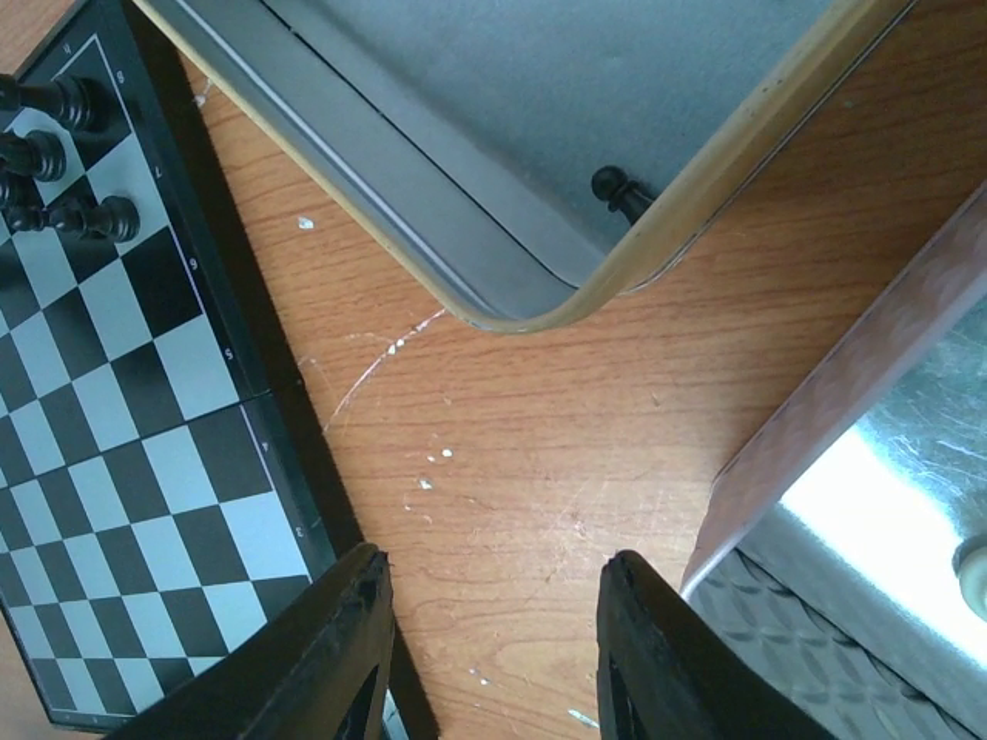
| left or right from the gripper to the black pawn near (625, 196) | Right. |
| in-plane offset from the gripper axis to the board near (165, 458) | 129 millimeters left and 65 millimeters down. |
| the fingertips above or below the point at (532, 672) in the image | Above. |
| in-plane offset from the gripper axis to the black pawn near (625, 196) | 27 millimeters right and 45 millimeters up. |
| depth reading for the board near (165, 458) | 231 millimeters. |
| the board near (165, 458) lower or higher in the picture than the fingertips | Higher. |
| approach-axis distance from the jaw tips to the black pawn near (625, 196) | 65 millimeters. |
